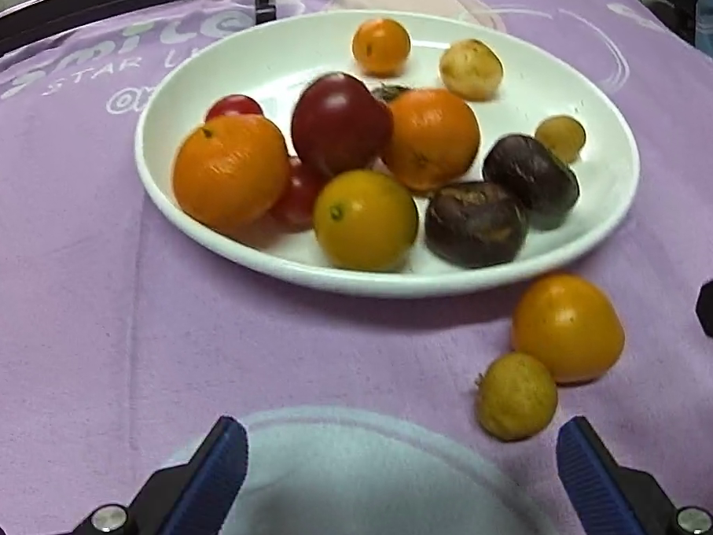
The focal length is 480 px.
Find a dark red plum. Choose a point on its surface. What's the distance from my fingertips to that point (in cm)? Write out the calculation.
Where the fingertips would meet: pixel (398, 419), depth ≈ 13.1 cm
Dark red plum: pixel (338, 123), depth ≈ 16.4 cm
Ahead = object depth - fingertip depth = 16.4 - 13.1 = 3.3 cm
Right of the fingertips ≈ -2.1 cm
Down from the fingertips ≈ -9.5 cm
Straight-line distance = √(ahead² + right² + down²) = √(3.3² + (-2.1)² + (-9.5)²) = 10.3 cm
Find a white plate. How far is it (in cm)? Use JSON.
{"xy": [604, 210], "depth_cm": 19.5}
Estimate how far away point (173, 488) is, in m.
0.082
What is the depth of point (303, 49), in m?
0.289
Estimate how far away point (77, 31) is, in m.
0.356
